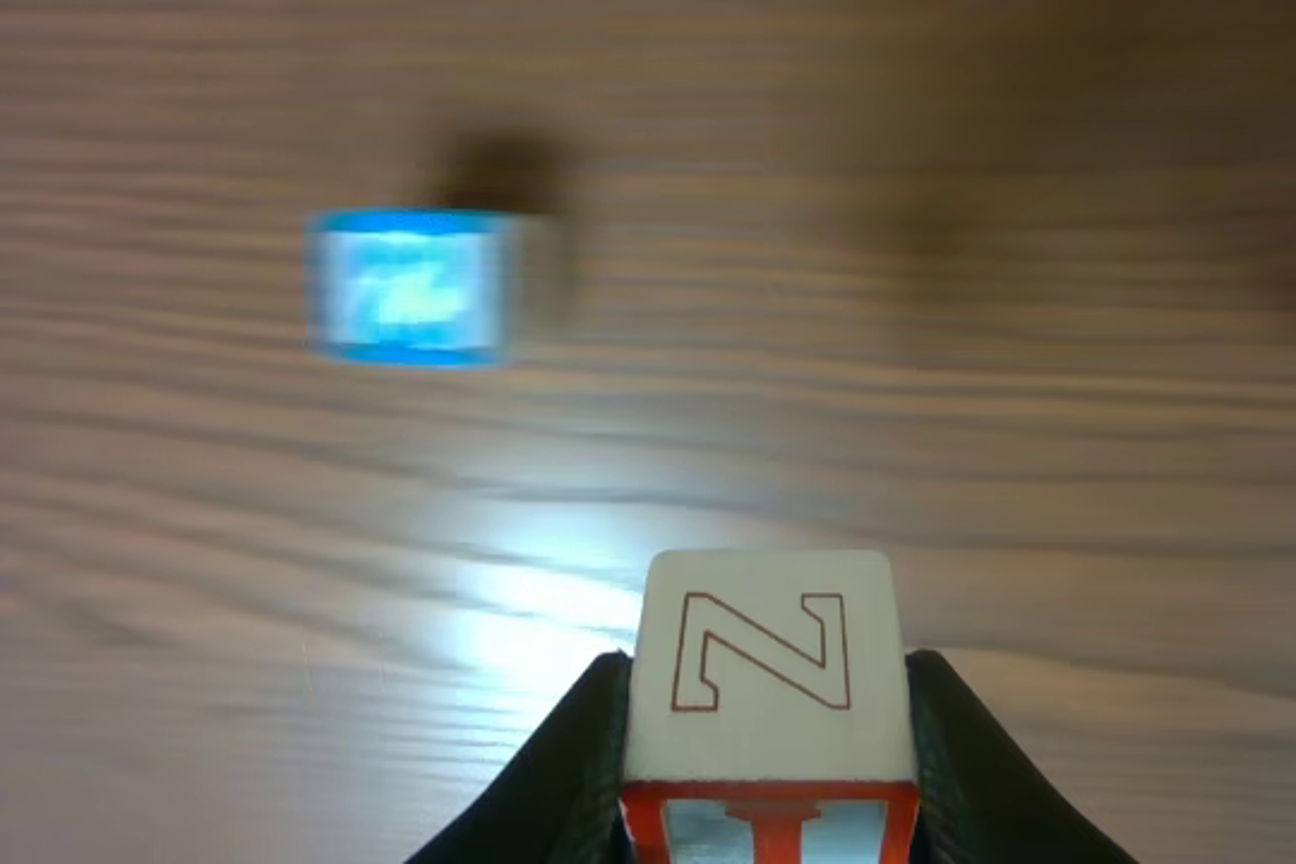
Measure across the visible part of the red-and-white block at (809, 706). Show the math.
True size ≈ 3.0 cm
Edges: (629, 706), (908, 706)
Size in the image = 908 − 629 = 279 px
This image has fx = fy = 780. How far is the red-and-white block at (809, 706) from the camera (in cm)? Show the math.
Depth = focal length × true size ÷ size in the image = 780 × 3.0 ÷ 279 = 8.4 cm
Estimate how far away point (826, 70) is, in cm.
16.1
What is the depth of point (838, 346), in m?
0.174
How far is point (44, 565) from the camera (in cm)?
20.7
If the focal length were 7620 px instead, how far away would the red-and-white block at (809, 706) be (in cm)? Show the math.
Depth = focal length × true size ÷ size in the image = 7620 × 3.0 ÷ 279 = 81.9 cm
